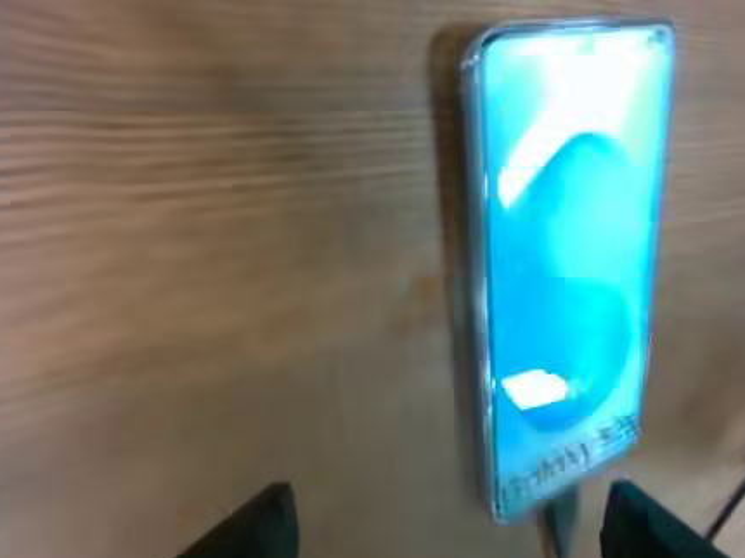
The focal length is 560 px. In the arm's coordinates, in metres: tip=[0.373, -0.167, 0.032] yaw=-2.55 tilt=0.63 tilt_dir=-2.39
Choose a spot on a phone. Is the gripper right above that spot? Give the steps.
Phone: pixel (567, 80)
Spot straight below the gripper: (334, 399)
Gap right in the image ≈ 0.061 m
Gap up in the image ≈ 0.071 m
Image right, in the arm's axes = (cos(yaw), sin(yaw)) = (cos(-2.55), sin(-2.55)) = (-0.830, -0.558)
Image up, in the arm's axes = (-sin(yaw), cos(yaw)) = (0.558, -0.830)
Move = gap right * image right + gap up * image up = 0.061 * (-0.830, -0.558) + 0.071 * (0.558, -0.830) = (-0.011, -0.093) m
New position = tip + move = (0.373, -0.167) + (-0.011, -0.093) = (0.362, -0.260) m
Distance to move = sqrt((-0.011)^2 + (-0.093)^2) = 0.094 m
Lined up (within 0.02 m)? 0.094 >= 0.02, so no
